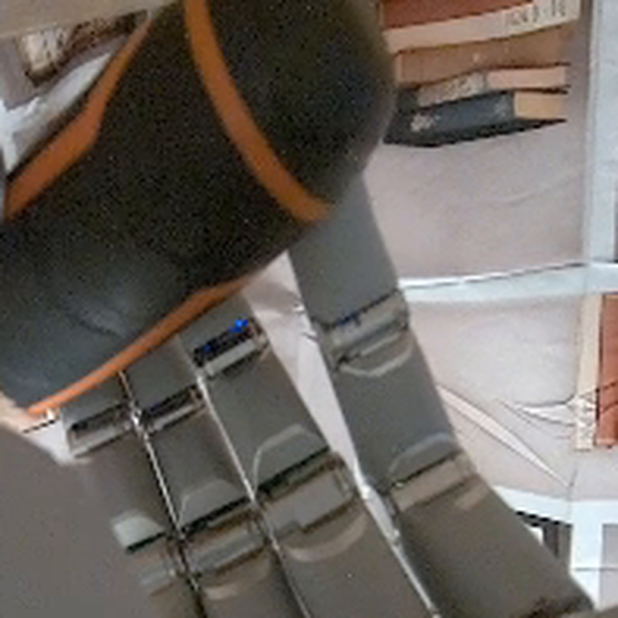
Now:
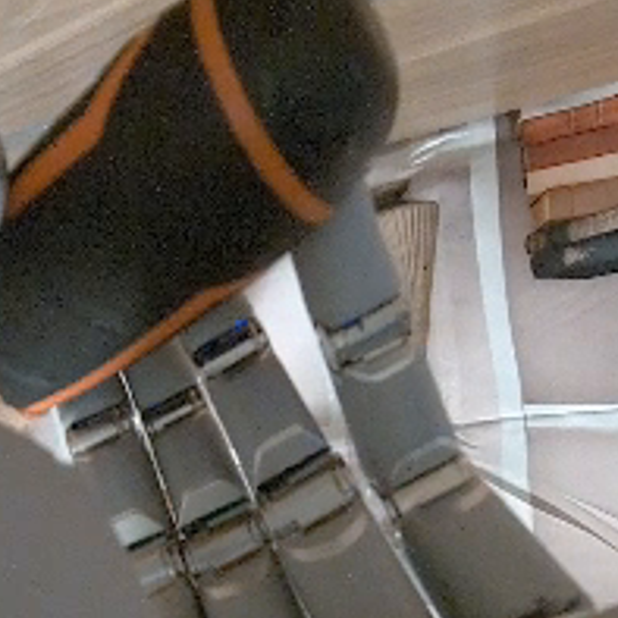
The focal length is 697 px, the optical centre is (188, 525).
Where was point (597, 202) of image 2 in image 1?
[445, 68]
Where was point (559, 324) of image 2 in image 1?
[407, 193]
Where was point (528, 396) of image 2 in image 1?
hidden
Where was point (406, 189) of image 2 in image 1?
hidden
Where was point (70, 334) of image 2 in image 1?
moved
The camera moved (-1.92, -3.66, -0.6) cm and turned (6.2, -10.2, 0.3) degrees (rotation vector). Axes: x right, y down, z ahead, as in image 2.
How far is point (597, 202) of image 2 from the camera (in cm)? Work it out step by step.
Match in image 1: (445, 68)
Lens distortion: small, but non-square pixels can throw off triangulation
Depth by eye ~ 47.8 cm
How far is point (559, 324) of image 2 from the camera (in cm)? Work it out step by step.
Match in image 1: (407, 193)
Lens distortion: small, but non-square pixels can throw off triangulation
Depth by eye ~ 50.5 cm
